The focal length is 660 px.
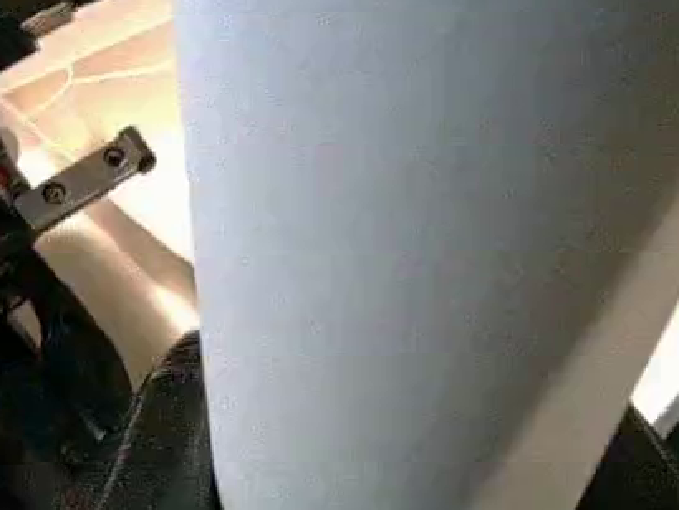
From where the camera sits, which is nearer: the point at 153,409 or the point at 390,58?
the point at 390,58

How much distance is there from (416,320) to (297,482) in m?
0.022

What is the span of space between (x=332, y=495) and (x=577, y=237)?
32 mm

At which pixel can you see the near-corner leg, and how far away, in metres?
[451,239], 0.045 metres

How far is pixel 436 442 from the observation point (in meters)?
0.054

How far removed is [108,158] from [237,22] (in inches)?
7.39

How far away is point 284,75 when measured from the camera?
0.043m

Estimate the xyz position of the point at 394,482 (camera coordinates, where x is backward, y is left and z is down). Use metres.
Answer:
(-0.057, -0.005, 0.020)

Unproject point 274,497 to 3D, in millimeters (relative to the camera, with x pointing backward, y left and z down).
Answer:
(-63, 6, 24)

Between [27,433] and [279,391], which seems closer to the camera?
[279,391]

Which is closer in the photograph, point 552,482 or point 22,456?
point 552,482

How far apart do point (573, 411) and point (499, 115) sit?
1.11 inches

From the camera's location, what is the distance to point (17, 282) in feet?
0.669

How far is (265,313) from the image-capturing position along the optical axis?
5.3 cm

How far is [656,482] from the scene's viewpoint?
69 mm

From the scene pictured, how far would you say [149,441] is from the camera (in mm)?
70

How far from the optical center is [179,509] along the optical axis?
63 millimetres

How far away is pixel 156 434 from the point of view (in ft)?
0.234
